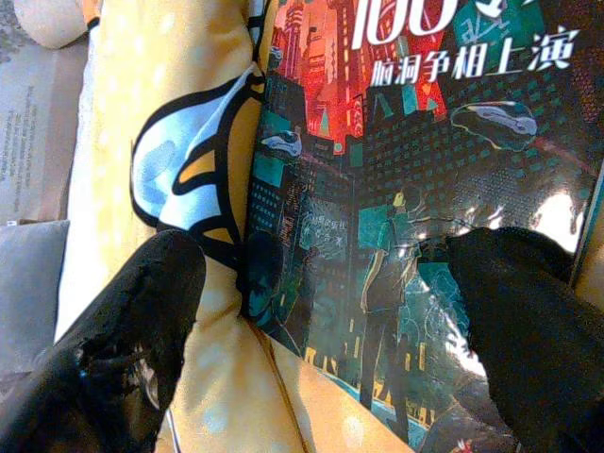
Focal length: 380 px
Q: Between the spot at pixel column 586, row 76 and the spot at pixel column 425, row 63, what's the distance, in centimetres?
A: approximately 4.5 centimetres
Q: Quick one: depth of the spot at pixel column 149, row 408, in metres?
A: approximately 0.067 metres
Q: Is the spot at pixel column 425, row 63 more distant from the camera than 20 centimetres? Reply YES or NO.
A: NO
